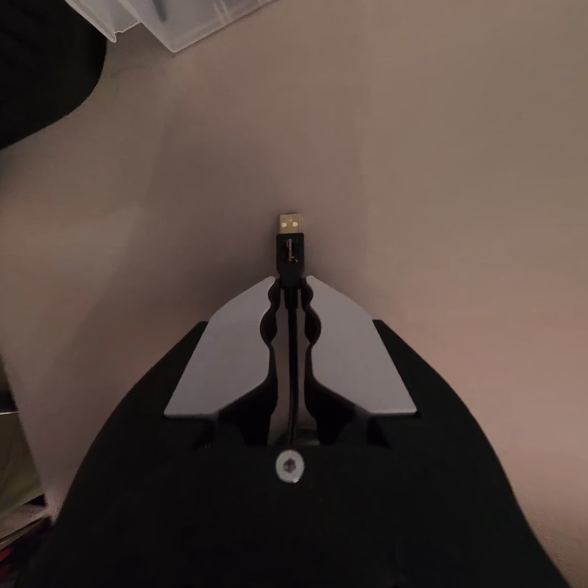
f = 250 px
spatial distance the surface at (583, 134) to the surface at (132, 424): 20.8cm
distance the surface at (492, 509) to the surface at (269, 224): 14.4cm
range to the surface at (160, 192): 16.6cm
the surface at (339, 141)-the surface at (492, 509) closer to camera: the surface at (492, 509)
